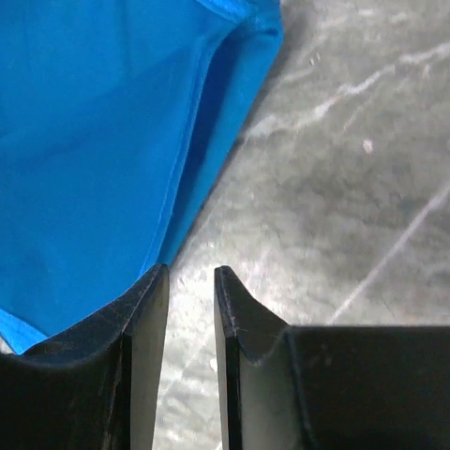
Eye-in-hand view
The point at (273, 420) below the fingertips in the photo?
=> yes
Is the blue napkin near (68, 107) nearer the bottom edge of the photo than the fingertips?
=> no
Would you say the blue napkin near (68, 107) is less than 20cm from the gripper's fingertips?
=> yes
